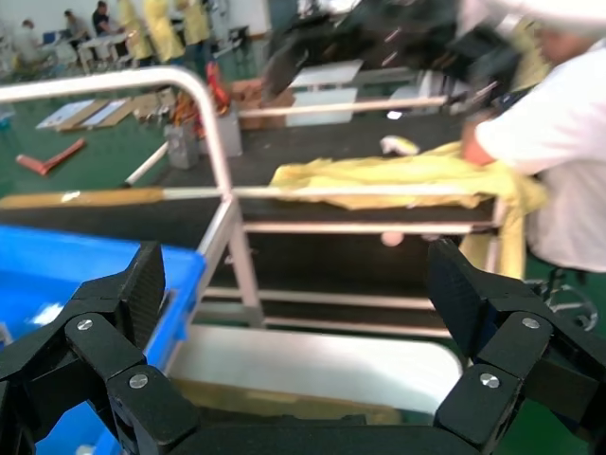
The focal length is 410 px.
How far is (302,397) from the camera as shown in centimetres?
62.4

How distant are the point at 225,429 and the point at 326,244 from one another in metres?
1.520

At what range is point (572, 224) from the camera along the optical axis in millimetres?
1172

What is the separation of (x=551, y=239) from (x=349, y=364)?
0.842 m

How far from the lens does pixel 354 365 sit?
0.713 m

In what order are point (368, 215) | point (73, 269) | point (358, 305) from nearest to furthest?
point (73, 269), point (368, 215), point (358, 305)

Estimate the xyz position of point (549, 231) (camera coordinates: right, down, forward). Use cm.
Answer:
(70.0, 1.3, 122.8)

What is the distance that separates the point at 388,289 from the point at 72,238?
3.893 feet

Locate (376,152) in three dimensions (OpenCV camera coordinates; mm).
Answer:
(238, -248, 1384)

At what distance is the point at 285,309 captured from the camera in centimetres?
153.6

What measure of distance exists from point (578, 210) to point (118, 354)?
1.298 m

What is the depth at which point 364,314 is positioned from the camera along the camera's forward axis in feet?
4.963

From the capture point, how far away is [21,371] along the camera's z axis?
0.289ft

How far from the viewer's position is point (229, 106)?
1439mm

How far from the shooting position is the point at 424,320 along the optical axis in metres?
1.472

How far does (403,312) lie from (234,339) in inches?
35.08

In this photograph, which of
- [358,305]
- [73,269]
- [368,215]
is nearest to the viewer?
[73,269]

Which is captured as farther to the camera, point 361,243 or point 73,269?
point 361,243

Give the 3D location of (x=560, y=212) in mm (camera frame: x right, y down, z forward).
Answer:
(695, -40, 1172)

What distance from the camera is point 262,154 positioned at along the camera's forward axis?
144.6 centimetres

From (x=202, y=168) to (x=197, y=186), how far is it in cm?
12.5

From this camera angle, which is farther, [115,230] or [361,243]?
[361,243]

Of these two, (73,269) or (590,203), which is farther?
(590,203)
